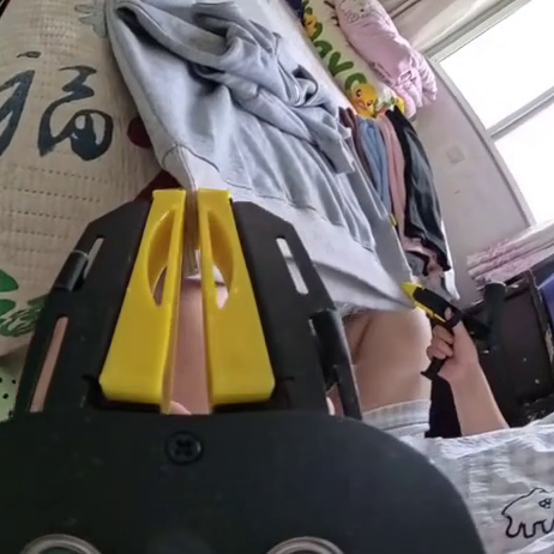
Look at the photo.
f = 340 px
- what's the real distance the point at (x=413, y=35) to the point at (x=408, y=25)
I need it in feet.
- 0.3 ft
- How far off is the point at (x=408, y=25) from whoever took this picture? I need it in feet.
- 6.8 ft
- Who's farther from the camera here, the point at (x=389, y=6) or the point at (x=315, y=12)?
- The point at (x=389, y=6)
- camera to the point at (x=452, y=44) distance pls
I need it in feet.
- 7.2 ft
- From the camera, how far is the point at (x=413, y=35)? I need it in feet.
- 6.8 ft
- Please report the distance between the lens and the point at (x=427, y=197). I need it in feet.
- 3.0 ft
